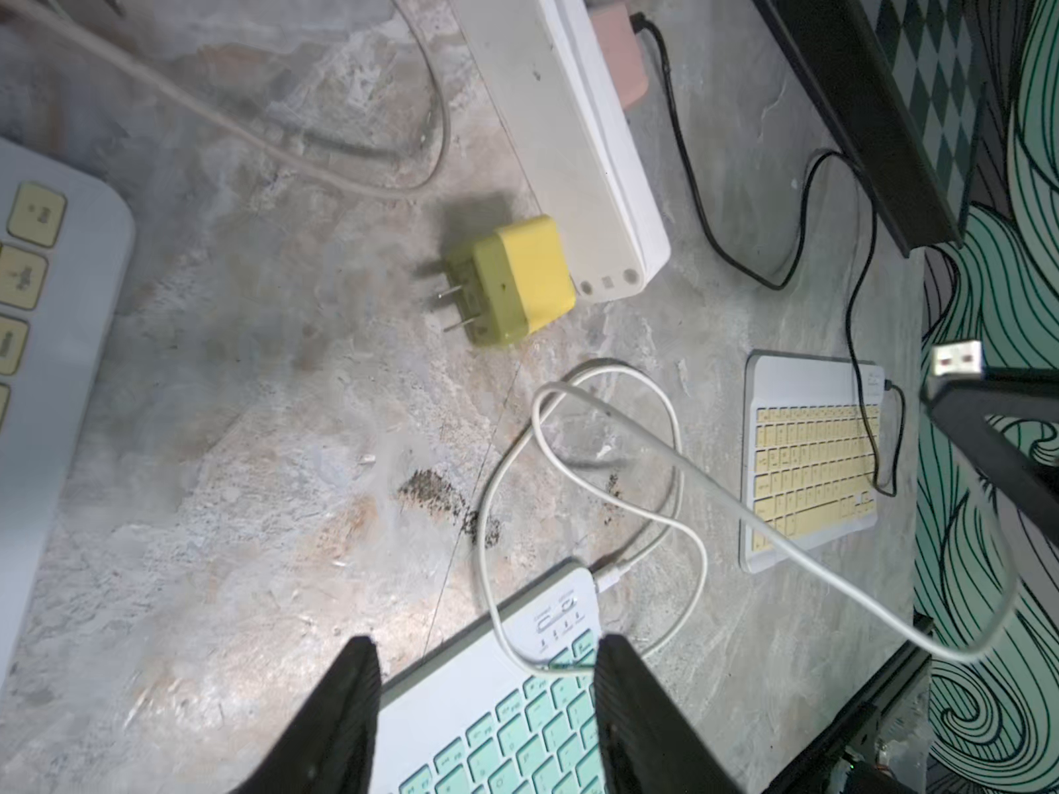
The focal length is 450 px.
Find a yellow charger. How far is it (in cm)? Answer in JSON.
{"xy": [507, 271], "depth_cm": 17.5}
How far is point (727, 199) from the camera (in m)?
0.296
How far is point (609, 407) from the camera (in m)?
0.245
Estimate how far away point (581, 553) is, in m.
0.239
